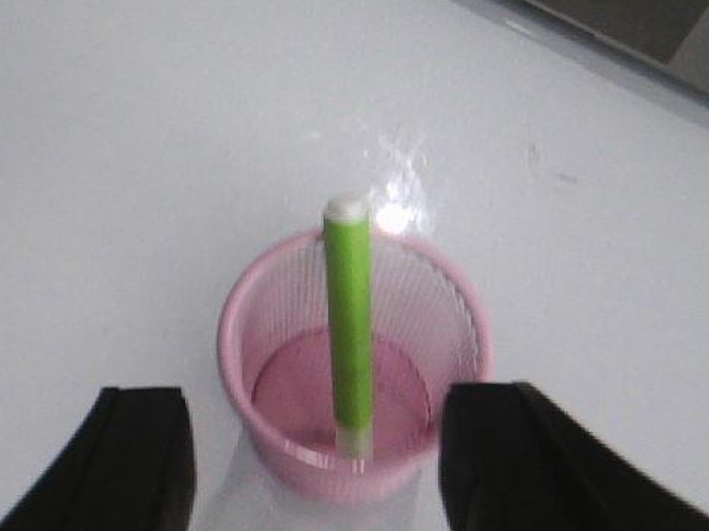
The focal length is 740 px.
**Could you figure out which of pixel (467, 14) and pixel (327, 441) is farther away?**
pixel (467, 14)

**Check if pixel (405, 438) is closer to camera than pixel (322, 157). Reply YES or NO.**
YES

**How far off is pixel (328, 173) from whoever took this picture? A rough figure will do.**
around 0.38m

